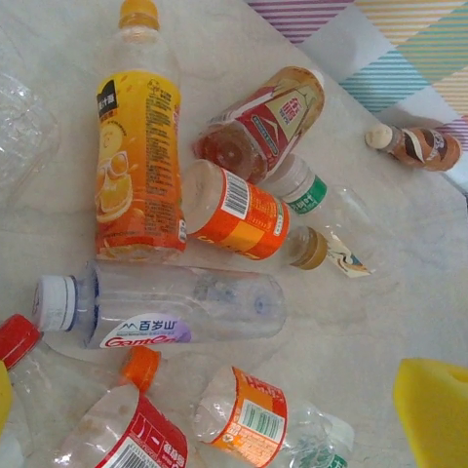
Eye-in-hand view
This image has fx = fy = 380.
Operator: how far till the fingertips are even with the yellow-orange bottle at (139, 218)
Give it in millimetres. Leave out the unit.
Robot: 147
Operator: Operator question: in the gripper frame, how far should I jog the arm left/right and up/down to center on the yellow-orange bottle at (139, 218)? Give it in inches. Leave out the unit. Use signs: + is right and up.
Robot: (-1.4, -0.8)
